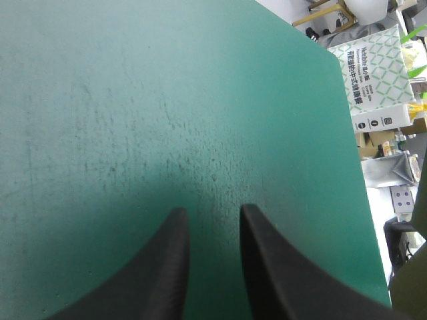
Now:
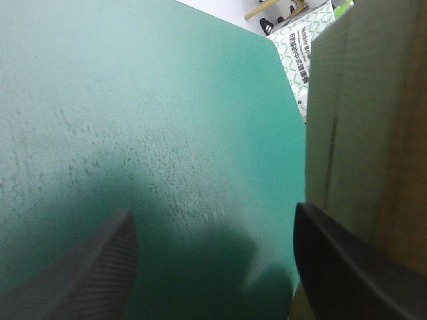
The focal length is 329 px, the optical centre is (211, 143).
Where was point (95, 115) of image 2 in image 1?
[190, 112]
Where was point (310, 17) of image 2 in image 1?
[373, 38]
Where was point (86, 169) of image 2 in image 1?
[179, 164]
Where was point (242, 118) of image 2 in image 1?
[306, 132]
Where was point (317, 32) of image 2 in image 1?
[379, 54]
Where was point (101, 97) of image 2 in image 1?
[196, 94]
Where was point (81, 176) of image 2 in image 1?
[175, 170]
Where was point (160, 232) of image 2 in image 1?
[232, 236]
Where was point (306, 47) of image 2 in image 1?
[365, 68]
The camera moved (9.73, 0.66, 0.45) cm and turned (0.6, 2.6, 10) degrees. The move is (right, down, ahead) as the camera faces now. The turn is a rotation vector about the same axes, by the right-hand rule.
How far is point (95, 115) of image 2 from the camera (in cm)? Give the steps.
Same point in image 1: (190, 112)
Lens distortion: small
With the camera's turn undone = (190, 112) rotated by (-0.6, -2.6, -10) degrees = (170, 121)
Disparity in x = 170 − 95 = 75 px
Pixels from centre = 170 − 211 = -41 px
Depth = (focal length × move right − pixels from centre × move ahead) / disparity = (329 × 9.73 − (-41) × 0.45) / 75 = (3201.17 − (-18.45)) / 75 = 3219.62 / 75 = 42.9 cm
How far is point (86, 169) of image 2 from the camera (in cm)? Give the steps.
Same point in image 1: (179, 164)
Lens distortion: small
With the camera's turn undone = (179, 164) rotated by (-0.6, -2.6, -10) degrees = (168, 174)
Disparity in x = 168 − 86 = 82 px
Pixels from centre = 168 − 211 = -43 px
Depth = (focal length × move right − pixels from centre × move ahead) / disparity = (329 × 9.73 − (-43) × 0.45) / 82 = (3201.17 − (-19.35)) / 82 = 3220.52 / 82 = 39.3 cm
